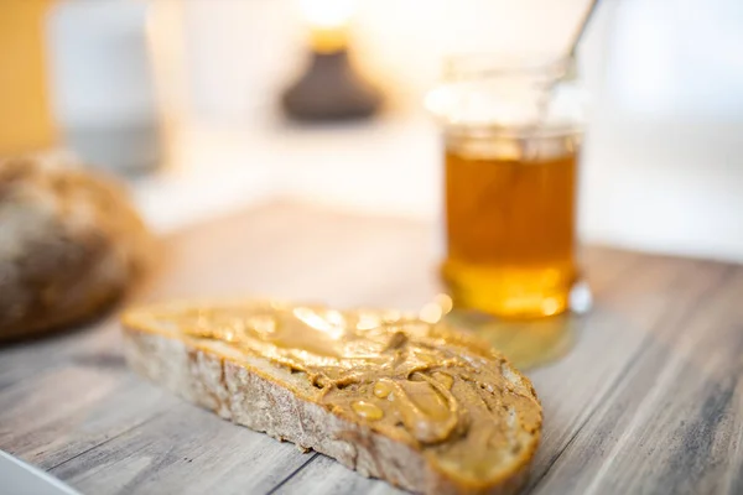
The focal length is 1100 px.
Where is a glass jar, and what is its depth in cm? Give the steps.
Location: (510, 183)
Endpoints: (505, 60), (513, 317)
Size in pixels = sqrt((513 - 505)^2 + (317 - 60)^2) = 257 px
True size ≈ 11.6 cm
Distance = focal length * true size / size in pixels = 1100 * 11.6 / 257 = 49.6 cm
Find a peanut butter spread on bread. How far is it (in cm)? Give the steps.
Location: (380, 376)
Endpoints: (135, 309), (536, 428)
Size in pixels = sqrt((536 - 135)^2 + (428 - 309)^2) = 418 px
True size ≈ 15.6 cm
Distance = focal length * true size / size in pixels = 1100 * 15.6 / 418 = 41.1 cm
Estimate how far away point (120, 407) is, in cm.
44.1
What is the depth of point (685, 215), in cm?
66.0
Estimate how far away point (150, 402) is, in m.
0.444
